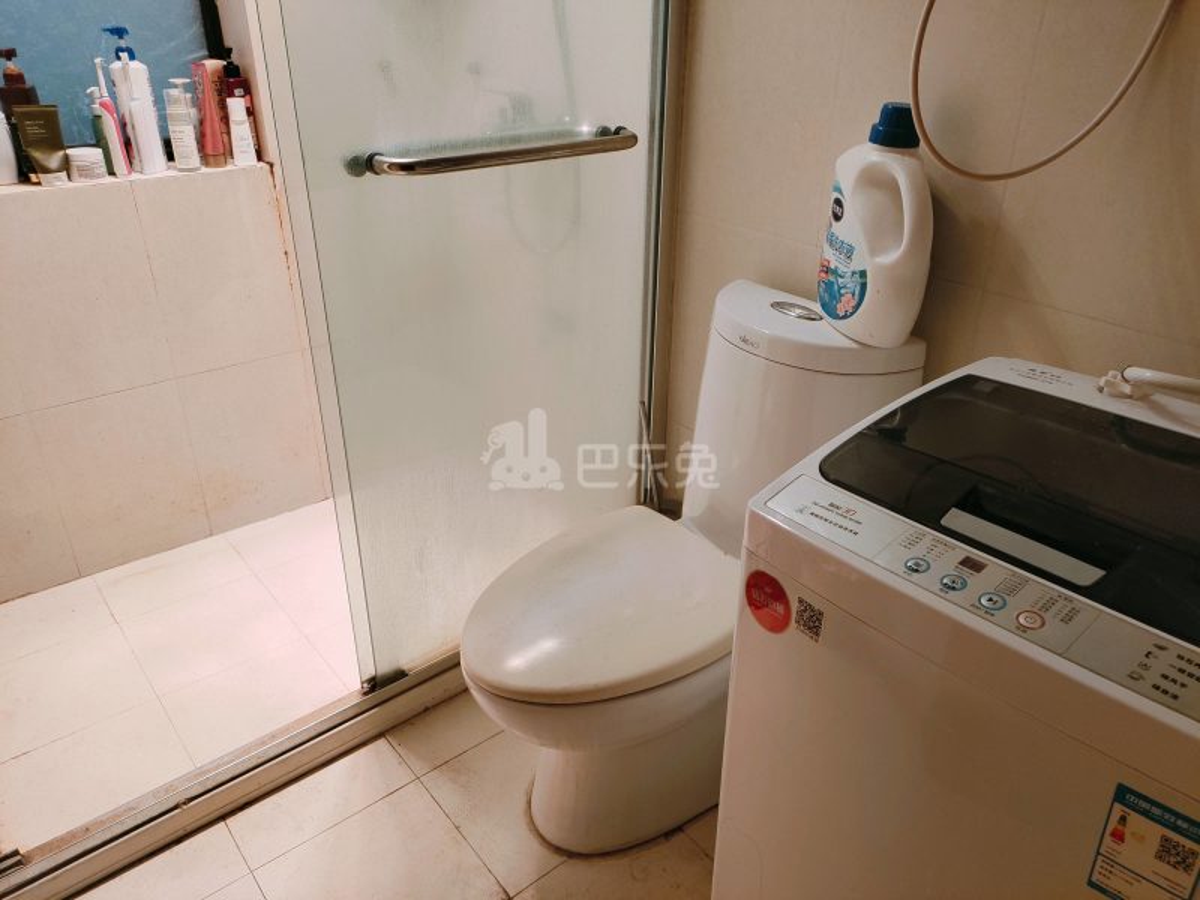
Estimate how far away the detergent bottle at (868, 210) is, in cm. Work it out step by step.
Opposite edges: (900, 101), (861, 344)
Physical span parallel to the image plane ≈ 36.3 cm
Span in pixels = √((900 - 861)² + (344 - 101)²) = 246 px
Focal length ≈ 800 px
Distance = focal length × physical span / span in pixels = 800 × 36.3 / 246 = 118.0 cm
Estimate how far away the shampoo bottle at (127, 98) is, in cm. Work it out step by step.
Opposite edges: (116, 25), (153, 174)
Physical span parallel to the image plane ≈ 33.9 cm
Span in pixels = √((153 - 116)² + (174 - 25)²) = 154 px
Distance = focal length × physical span / span in pixels = 800 × 33.9 / 154 = 176.1 cm
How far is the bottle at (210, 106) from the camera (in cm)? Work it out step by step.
Opposite edges: (207, 58), (216, 167)
Physical span parallel to the image plane ≈ 25.2 cm
Span in pixels = √((216 - 207)² + (167 - 58)²) = 109 px
Distance = focal length × physical span / span in pixels = 800 × 25.2 / 109 = 185.0 cm
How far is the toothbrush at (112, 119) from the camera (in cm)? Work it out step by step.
Opposite edges: (96, 57), (122, 176)
Physical span parallel to the image plane ≈ 27.1 cm
Span in pixels = √((122 - 96)² + (176 - 57)²) = 122 px
Distance = focal length × physical span / span in pixels = 800 × 27.1 / 122 = 177.7 cm
